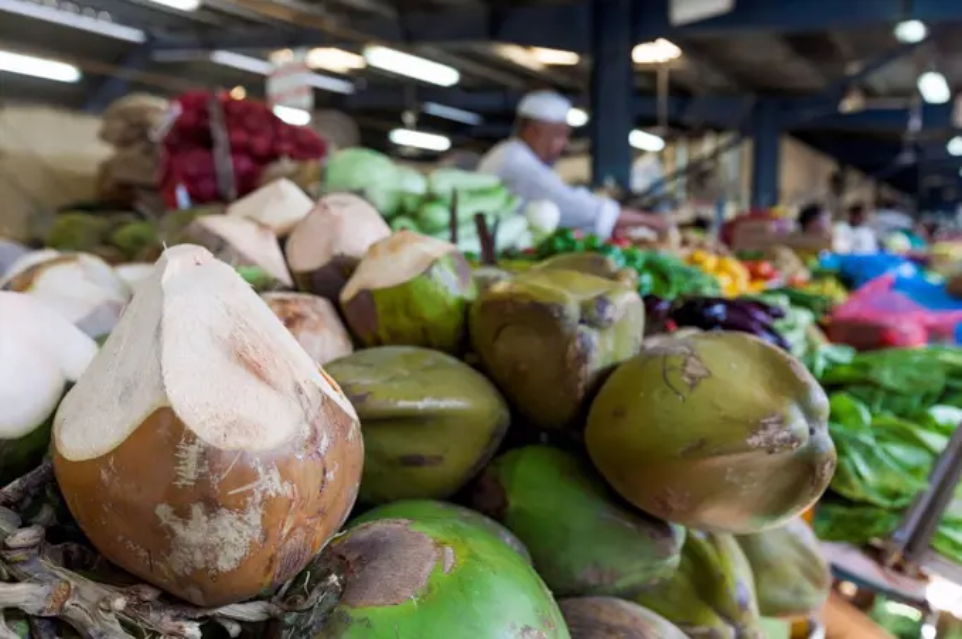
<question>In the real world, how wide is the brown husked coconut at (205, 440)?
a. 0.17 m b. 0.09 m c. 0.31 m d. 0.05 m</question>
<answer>a.</answer>
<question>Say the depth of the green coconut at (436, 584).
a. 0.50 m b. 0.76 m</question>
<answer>b.</answer>
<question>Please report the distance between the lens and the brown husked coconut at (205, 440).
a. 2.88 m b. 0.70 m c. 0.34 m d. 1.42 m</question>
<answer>b.</answer>
